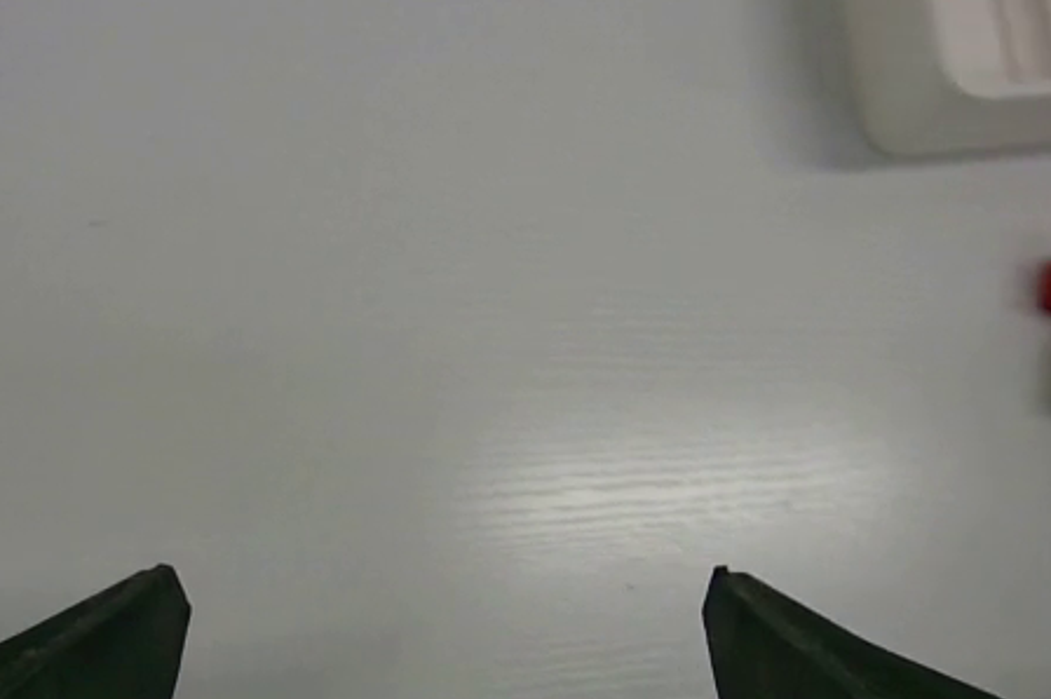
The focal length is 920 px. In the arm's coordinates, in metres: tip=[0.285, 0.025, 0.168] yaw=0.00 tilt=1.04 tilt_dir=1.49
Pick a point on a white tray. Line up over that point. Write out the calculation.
White tray: at (1002, 29)
Spot straight below the gripper: (394, 611)
Offset right in the picture ≈ 0.246 m
Offset up in the picture ≈ 0.234 m
Picture right, in the arm's axes = (cos(yaw), sin(yaw)) = (cos(0.00), sin(0.00)) = (1.000, 0.000)
Picture up, in the arm's axes = (-sin(yaw), cos(yaw)) = (0.000, 1.000)
Move = offset right * picture right + offset up * picture up = 0.246 * (1.000, 0.000) + 0.234 * (0.000, 1.000) = (0.246, 0.234) m
Target = tip + move = (0.285, 0.025) + (0.246, 0.234) = (0.531, 0.259) m
Distance to move = sqrt(0.246^2 + 0.234^2) = 0.340 m
Already lined up (within 0.02 m)? 0.340 >= 0.02, so no
